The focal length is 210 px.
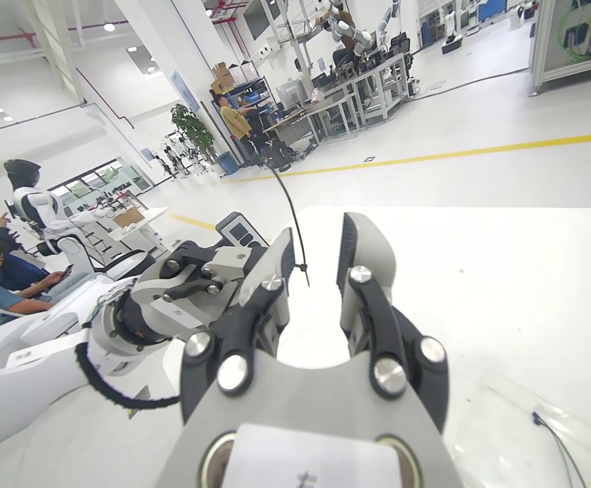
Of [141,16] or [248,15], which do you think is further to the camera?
[248,15]

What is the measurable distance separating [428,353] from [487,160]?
219.8 cm

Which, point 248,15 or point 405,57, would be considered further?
point 248,15

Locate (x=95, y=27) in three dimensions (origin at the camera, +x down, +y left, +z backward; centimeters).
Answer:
(-452.8, 493.6, -459.5)

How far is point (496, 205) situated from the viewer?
1285mm

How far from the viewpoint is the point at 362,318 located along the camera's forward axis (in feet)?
0.238

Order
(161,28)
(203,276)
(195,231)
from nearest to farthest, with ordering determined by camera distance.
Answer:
1. (203,276)
2. (195,231)
3. (161,28)

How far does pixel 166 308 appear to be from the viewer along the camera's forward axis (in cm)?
15.4

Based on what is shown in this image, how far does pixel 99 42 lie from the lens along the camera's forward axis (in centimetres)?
480.9

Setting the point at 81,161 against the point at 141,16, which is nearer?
the point at 141,16

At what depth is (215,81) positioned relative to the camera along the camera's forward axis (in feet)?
14.550

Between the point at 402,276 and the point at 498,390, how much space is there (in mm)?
182

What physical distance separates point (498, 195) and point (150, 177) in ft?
24.773

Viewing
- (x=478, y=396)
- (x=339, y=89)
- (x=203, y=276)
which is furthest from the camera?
(x=339, y=89)

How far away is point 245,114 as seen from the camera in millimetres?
4074

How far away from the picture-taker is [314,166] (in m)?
3.325

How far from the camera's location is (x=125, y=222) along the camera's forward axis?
2351mm

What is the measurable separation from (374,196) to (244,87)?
4357 mm

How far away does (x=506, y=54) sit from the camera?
11.398 ft

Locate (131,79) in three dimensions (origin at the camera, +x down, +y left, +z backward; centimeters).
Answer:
(-381.6, 467.2, -529.7)

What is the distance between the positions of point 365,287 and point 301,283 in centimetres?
41.1

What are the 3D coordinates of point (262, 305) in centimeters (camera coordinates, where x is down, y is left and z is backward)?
(2.9, 1.9, -7.6)

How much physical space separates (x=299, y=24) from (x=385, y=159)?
11.142 feet
